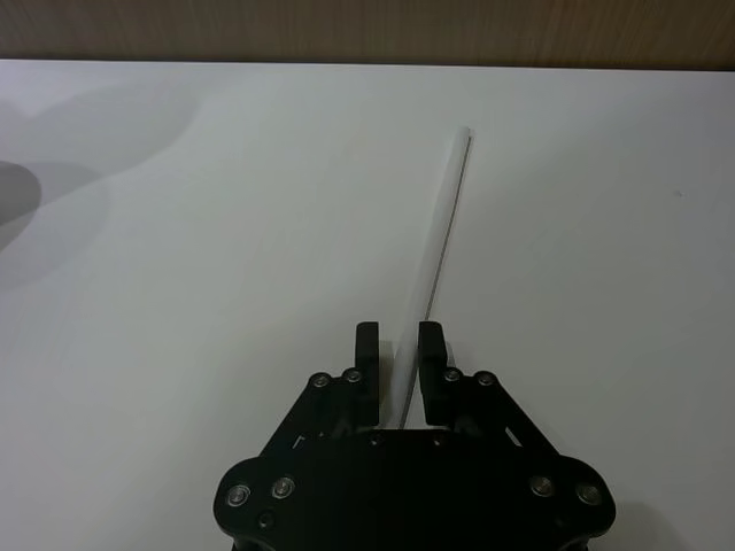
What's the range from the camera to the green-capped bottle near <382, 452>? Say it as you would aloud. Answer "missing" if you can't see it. missing
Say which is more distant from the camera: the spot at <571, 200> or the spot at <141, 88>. The spot at <141, 88>.
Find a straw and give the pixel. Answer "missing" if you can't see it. <441, 230>
